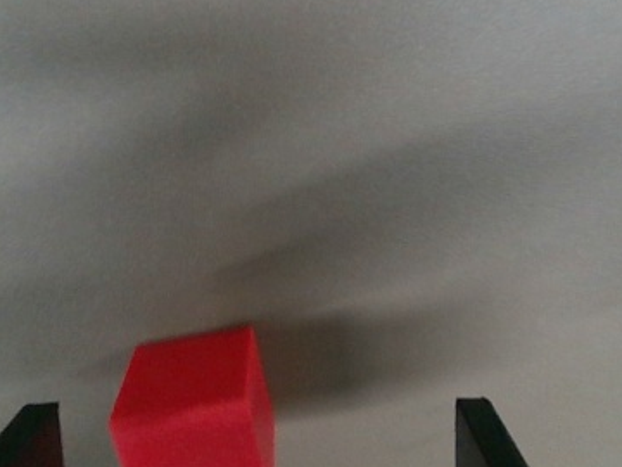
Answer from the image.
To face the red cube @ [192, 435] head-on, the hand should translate 0.6 inches left and 0.1 inches down.
